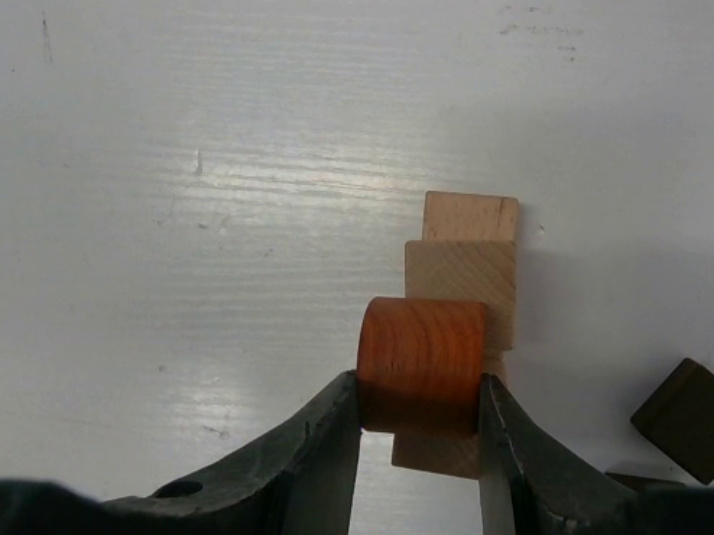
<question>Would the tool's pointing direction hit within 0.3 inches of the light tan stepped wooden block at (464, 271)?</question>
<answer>No.</answer>
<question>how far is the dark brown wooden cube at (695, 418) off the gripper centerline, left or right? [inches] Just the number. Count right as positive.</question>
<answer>+3.5</answer>
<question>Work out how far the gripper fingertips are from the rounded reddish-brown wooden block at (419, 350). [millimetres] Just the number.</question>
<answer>13</answer>
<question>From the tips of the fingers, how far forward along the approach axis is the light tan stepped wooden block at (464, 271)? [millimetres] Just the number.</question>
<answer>27</answer>
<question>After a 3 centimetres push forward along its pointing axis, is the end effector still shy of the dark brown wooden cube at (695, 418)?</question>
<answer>No.</answer>
